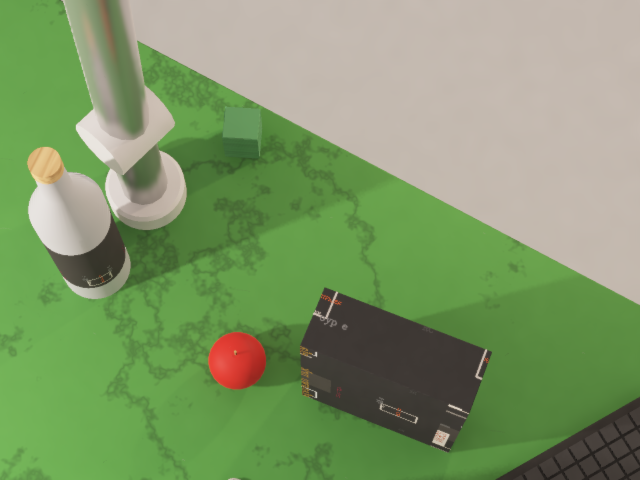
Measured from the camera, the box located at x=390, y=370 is 1.21 m away.
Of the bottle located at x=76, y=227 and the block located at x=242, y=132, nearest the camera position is the bottle.
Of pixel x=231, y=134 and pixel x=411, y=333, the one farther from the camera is pixel x=231, y=134.
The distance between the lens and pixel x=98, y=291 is 1.43 m.
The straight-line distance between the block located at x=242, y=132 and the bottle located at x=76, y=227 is 0.27 m.
